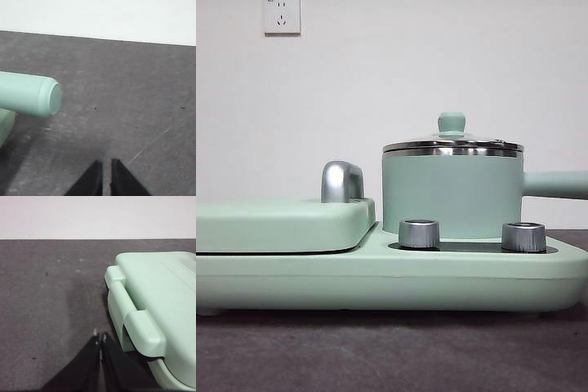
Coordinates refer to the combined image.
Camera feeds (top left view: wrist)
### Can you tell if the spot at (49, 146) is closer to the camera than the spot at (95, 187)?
No.

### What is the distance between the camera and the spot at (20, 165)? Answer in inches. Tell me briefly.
It's 14 inches away.

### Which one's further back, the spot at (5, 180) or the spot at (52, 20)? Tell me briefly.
I think the spot at (52, 20).

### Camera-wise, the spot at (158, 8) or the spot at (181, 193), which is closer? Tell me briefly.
the spot at (181, 193)

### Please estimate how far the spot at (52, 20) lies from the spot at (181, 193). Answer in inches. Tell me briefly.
About 21 inches apart.

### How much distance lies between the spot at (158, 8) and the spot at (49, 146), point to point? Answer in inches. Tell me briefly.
Just about 18 inches.

